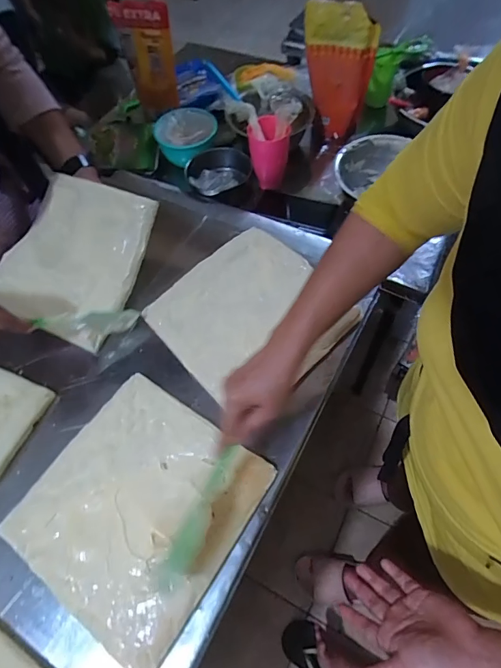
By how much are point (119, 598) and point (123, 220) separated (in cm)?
51.1

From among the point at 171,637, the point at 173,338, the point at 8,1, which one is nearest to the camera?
the point at 171,637

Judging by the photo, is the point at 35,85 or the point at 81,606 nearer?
the point at 81,606

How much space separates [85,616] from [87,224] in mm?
534

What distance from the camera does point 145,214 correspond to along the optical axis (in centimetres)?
61.1

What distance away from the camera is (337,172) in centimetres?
76.0

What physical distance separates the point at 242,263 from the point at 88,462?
362 mm

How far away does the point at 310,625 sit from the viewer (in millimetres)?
1058

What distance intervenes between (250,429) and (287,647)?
3.130 ft

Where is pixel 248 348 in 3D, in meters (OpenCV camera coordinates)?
(-0.003, 0.020, 0.580)

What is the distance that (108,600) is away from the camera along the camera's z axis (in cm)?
44.5

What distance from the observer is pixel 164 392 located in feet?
1.87

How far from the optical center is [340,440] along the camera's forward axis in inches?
52.45

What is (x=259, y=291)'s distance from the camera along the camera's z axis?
0.62 meters

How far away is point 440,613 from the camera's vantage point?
1.221ft

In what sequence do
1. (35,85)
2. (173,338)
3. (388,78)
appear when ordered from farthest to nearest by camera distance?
(388,78) → (35,85) → (173,338)

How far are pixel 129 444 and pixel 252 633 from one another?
85.7cm

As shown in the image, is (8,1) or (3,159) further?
(8,1)

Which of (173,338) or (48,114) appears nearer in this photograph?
(173,338)

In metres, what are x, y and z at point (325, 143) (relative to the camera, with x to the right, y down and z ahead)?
(0.181, -0.459, 0.932)

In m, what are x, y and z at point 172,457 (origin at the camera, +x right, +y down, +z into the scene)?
(-0.100, 0.160, 0.517)

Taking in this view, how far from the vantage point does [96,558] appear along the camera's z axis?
1.535 ft

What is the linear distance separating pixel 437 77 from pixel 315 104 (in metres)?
0.29
